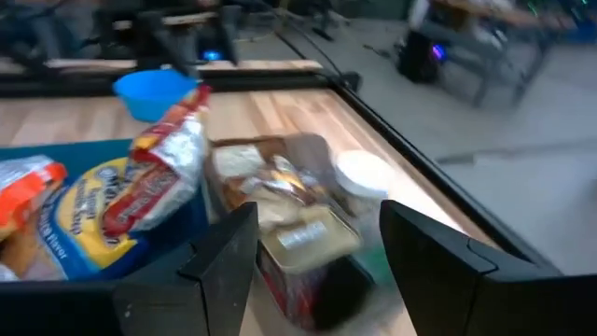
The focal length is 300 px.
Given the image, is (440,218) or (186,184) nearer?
(186,184)

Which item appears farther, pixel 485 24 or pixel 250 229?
pixel 485 24

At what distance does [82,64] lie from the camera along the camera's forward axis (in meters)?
0.566

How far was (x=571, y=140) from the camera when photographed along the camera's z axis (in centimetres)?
259.7

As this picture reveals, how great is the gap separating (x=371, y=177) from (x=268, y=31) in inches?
174.25

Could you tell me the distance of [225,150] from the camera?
0.954 ft

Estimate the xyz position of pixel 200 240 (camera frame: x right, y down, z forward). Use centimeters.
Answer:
(-2.4, 1.8, 7.5)

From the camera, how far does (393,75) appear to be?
3456 mm

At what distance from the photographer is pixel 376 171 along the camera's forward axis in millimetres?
244

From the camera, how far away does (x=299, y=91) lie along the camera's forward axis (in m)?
0.641

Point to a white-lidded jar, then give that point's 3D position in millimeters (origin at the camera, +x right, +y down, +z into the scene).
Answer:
(364, 172), at (53, 4, 241)

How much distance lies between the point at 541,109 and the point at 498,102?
1.416 ft

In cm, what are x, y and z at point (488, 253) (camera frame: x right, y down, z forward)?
(4.2, 1.9, 6.7)

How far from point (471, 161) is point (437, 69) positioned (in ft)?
4.855

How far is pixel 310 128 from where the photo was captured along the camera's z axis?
20.31 inches

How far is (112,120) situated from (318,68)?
0.448m

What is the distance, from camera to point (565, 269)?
4.768 feet

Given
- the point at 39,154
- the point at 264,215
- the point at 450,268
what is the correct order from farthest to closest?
1. the point at 39,154
2. the point at 264,215
3. the point at 450,268
